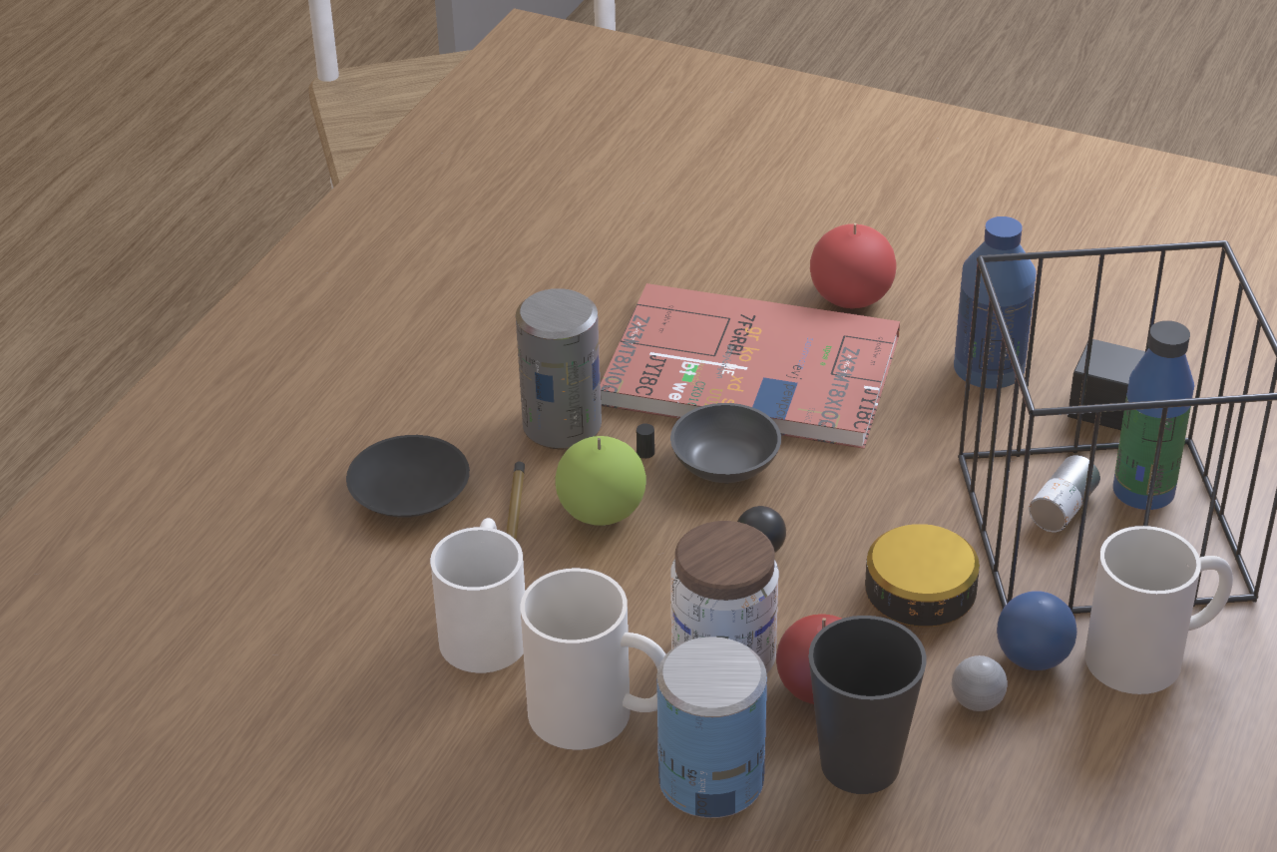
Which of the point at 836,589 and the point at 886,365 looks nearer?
the point at 836,589

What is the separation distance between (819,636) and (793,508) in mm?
274

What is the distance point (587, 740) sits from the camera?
161.6 centimetres

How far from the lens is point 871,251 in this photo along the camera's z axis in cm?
197.4

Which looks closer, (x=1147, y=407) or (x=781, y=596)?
(x=1147, y=407)

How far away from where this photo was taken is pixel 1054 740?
5.313 feet

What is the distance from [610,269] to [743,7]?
210.1cm

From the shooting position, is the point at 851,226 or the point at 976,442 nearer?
the point at 976,442

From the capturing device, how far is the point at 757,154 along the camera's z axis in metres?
2.213

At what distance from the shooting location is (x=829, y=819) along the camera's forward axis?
1.567 metres

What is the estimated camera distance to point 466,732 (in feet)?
5.365

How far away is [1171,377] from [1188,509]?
13.2 centimetres

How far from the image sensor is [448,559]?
5.512ft

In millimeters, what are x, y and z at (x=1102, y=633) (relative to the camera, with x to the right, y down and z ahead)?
(335, 149, 1637)

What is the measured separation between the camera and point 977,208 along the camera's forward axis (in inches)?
84.09

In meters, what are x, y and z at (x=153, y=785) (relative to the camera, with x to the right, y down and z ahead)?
(-0.342, 0.254, 1.602)

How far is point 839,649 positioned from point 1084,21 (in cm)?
266.6
